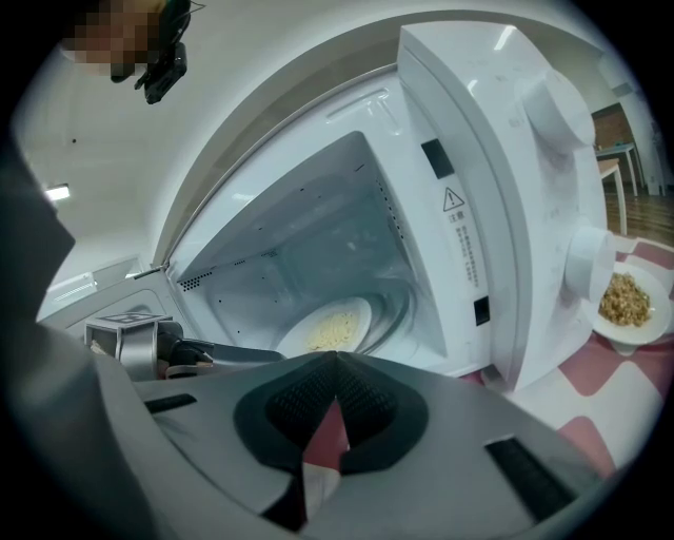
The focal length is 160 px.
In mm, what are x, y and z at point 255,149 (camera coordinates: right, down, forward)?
(-54, -83, 87)

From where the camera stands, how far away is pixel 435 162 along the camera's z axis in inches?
2.60

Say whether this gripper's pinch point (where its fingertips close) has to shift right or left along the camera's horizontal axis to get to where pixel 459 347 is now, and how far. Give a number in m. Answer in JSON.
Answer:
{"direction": "right", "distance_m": 0.092}

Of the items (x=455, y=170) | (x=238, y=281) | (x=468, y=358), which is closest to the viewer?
(x=455, y=170)

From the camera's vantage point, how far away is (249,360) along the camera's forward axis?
0.101m

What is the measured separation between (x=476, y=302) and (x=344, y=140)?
0.123m

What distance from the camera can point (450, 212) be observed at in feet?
0.232

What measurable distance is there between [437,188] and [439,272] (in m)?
0.046

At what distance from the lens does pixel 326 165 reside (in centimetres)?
9.7

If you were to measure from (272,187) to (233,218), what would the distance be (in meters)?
0.044

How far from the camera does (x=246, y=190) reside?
0.099 meters

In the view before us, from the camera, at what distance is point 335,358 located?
3.88 inches

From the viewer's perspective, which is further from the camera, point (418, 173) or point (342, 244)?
point (342, 244)

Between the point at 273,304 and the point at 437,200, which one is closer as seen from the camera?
the point at 437,200

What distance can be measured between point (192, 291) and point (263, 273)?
0.183 meters

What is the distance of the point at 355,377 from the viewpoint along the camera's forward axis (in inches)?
3.19

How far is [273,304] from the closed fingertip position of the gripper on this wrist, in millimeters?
299

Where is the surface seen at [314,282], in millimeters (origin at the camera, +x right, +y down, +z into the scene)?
(-54, 30, 411)

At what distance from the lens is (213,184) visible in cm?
10.0

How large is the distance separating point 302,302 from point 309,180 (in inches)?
13.94

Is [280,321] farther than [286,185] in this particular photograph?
Yes

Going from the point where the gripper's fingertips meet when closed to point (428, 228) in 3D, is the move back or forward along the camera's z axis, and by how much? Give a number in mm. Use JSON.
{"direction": "back", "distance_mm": 30}

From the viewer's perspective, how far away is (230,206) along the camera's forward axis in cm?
10.7

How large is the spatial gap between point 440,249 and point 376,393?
81 mm

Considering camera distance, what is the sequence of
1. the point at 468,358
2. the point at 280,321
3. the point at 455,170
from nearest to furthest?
the point at 455,170, the point at 468,358, the point at 280,321

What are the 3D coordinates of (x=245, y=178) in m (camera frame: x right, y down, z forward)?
(-0.064, -0.066, 0.097)

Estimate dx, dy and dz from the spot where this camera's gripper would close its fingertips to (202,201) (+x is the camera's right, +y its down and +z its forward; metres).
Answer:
(-0.109, -0.113, 0.003)
